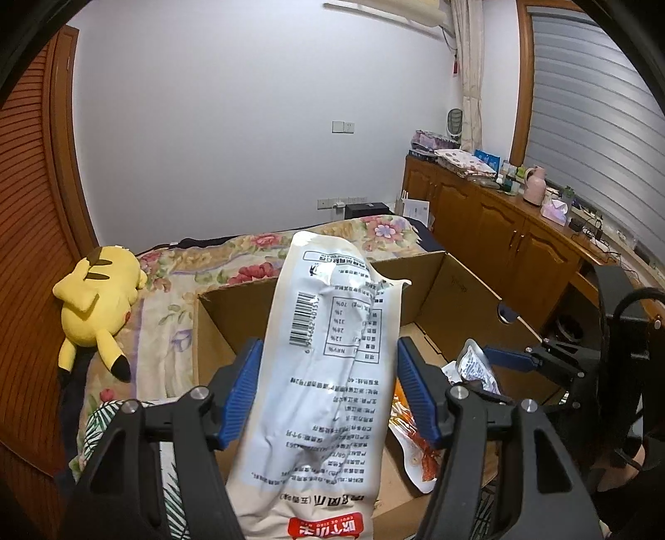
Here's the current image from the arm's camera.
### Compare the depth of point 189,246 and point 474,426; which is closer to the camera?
point 474,426

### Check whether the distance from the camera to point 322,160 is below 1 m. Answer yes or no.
No.

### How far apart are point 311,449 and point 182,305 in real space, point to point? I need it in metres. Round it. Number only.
0.81

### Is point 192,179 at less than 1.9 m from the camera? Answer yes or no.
Yes.

